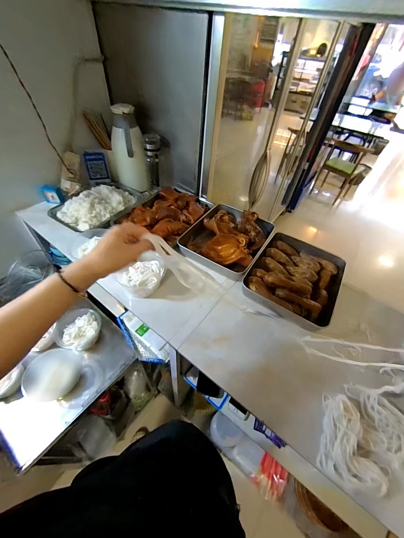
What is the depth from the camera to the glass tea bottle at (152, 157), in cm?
88.5
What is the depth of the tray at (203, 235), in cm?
77.1
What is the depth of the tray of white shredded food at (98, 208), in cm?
83.8
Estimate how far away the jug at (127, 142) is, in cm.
87.2
